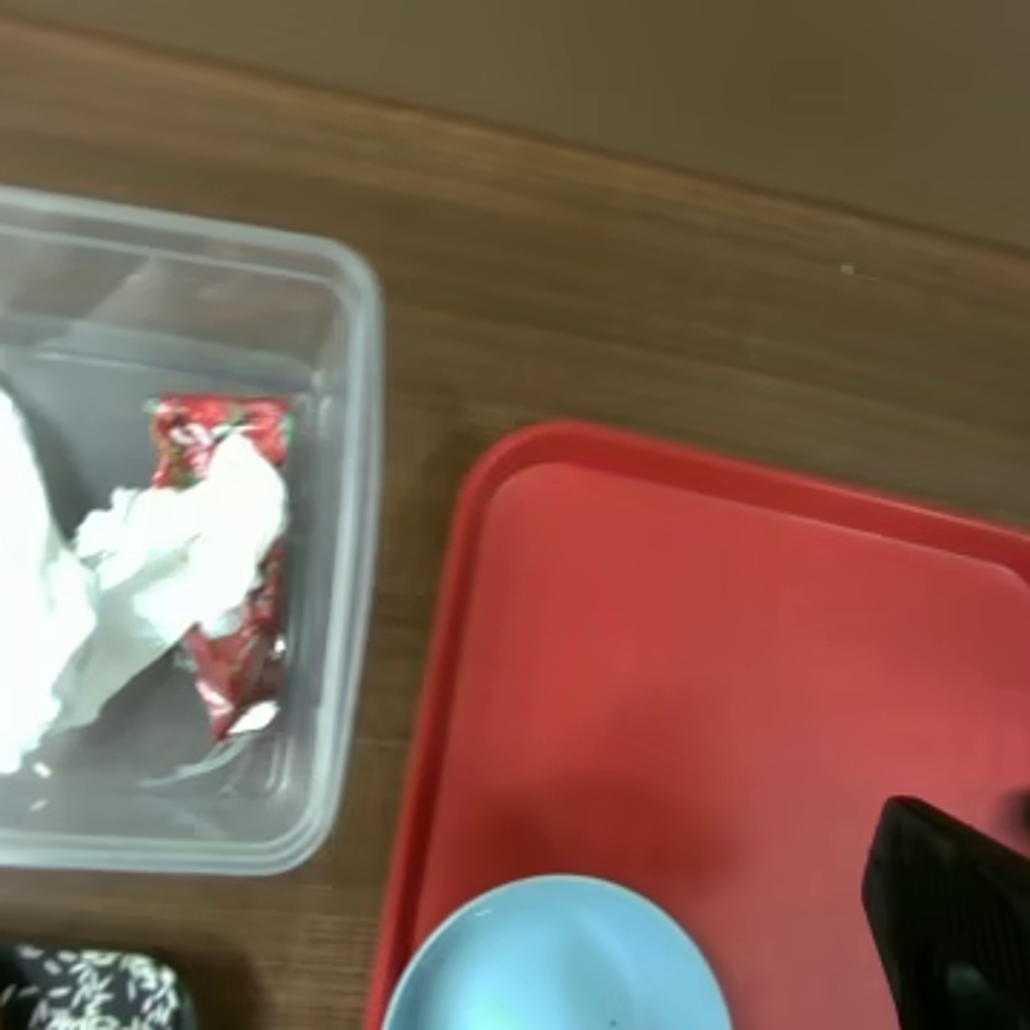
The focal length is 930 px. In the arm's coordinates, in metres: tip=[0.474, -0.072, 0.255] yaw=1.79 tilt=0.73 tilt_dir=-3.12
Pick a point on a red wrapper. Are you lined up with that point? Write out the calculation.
Red wrapper: at (236, 659)
Where the gripper would land if lowered vertically: (313, 793)
Error right in the picture ≈ -0.025 m
Error up in the picture ≈ 0.044 m
Picture right, in the arm's axes = (cos(yaw), sin(yaw)) = (cos(1.79), sin(1.79)) = (-0.217, 0.976)
Picture up, in the arm's axes = (-sin(yaw), cos(yaw)) = (-0.976, -0.217)
Move = error right × picture right + error up × picture up = -0.025 × (-0.217, 0.976) + 0.044 × (-0.976, -0.217) = (-0.038, -0.034) m
New position = tip + move = (0.474, -0.072) + (-0.038, -0.034) = (0.436, -0.106) m
Length of the move = √((-0.038)² + (-0.034)²) = 0.051 m
Lined up (within 0.02 m)? 0.051 ≥ 0.02, so no
